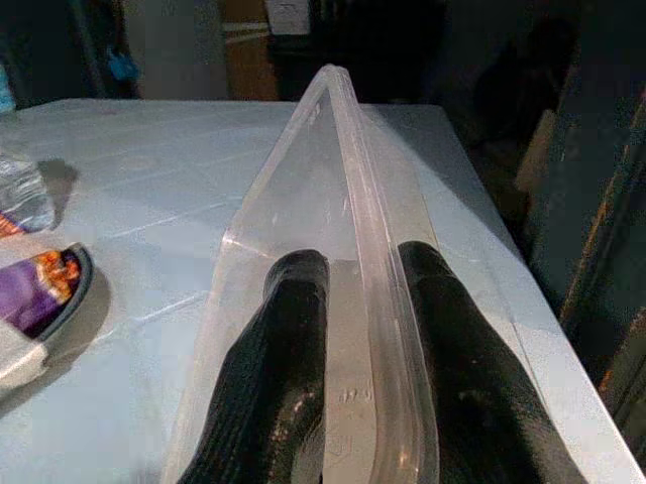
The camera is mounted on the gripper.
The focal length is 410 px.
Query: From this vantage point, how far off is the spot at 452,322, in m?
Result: The spot at 452,322 sits about 0.068 m away.
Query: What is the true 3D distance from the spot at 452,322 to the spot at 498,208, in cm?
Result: Best guess: 33.1 cm.
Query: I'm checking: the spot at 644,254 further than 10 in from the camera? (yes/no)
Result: no
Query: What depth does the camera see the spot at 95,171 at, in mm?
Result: Roughly 443 mm from the viewpoint.
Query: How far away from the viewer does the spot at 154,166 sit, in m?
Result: Estimated at 0.454 m.
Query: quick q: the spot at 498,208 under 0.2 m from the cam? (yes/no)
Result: no
